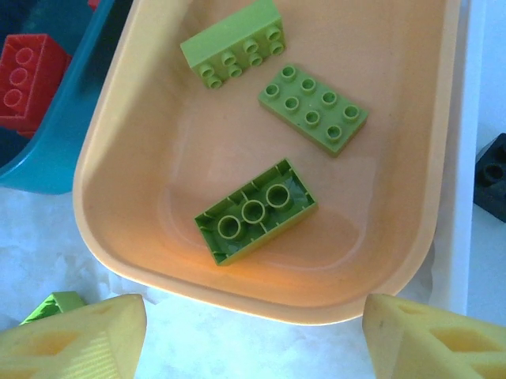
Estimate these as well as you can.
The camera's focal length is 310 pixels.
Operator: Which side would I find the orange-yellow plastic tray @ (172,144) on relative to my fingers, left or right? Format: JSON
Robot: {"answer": "left"}
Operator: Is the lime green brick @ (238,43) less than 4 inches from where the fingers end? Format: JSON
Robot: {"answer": false}
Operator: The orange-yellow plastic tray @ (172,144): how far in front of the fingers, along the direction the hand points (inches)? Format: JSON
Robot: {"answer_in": 5.4}
